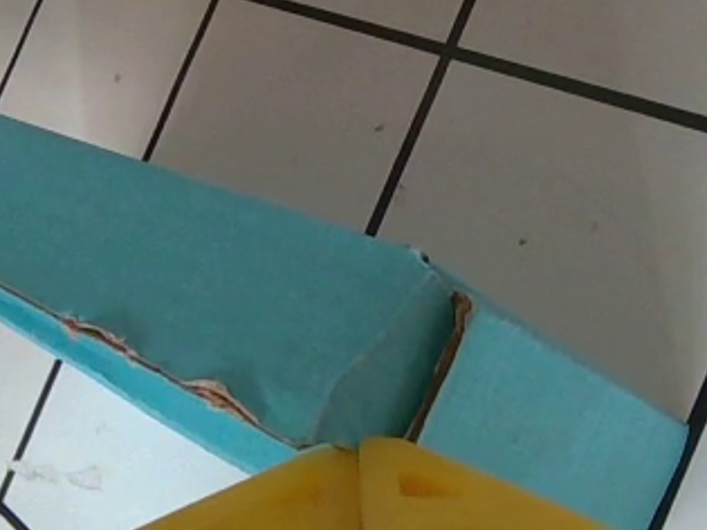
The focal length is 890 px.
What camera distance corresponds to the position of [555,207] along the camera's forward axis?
230 millimetres

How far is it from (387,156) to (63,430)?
15.1cm

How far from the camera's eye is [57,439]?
1.025 ft

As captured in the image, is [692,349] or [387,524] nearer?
[387,524]

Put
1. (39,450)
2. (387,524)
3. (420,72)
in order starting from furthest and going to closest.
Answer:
(39,450), (420,72), (387,524)

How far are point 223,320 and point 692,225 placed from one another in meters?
0.146

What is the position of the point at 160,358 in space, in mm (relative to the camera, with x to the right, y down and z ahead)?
(-22, 10, 102)

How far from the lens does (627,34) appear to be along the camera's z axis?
227 mm

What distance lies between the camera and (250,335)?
0.099 metres

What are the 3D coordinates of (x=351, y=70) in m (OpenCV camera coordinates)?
(-0.001, -0.061, 0.272)

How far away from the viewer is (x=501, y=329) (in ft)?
0.361

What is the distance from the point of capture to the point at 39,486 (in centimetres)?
31.4

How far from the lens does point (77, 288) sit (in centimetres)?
11.4

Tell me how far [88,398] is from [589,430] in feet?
0.668

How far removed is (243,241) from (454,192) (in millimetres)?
145

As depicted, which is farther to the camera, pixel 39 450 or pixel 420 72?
pixel 39 450

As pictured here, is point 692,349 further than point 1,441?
No

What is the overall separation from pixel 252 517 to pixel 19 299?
0.185 ft

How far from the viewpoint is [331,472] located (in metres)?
0.084

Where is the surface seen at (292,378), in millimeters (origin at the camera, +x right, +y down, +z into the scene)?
(-6, 12, 94)

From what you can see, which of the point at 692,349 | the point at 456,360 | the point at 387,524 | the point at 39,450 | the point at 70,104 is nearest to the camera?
the point at 387,524

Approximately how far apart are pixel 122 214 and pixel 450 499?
0.063 meters

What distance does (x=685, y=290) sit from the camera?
21.0 cm
